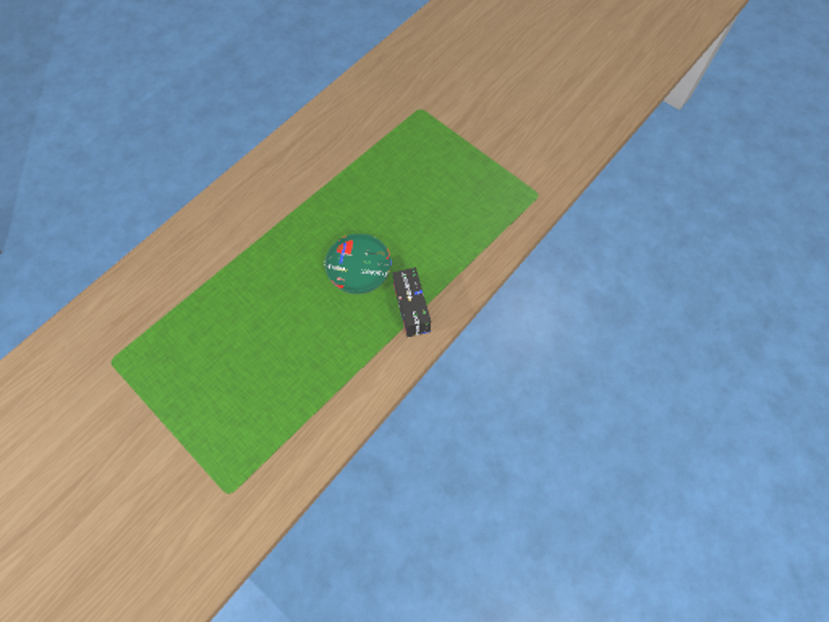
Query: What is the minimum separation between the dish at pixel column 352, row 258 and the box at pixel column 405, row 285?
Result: 1.4 cm
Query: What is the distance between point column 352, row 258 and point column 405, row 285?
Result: 12.2 cm
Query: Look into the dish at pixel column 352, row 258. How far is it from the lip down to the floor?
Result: 1.3 cm
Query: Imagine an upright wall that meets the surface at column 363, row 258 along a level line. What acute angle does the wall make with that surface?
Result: 90 degrees
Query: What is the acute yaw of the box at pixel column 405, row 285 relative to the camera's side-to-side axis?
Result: 76 degrees
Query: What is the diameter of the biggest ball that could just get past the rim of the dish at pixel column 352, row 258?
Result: 10.4 cm
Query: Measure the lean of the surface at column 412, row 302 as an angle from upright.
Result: 89 degrees
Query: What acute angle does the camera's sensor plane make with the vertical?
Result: 66 degrees
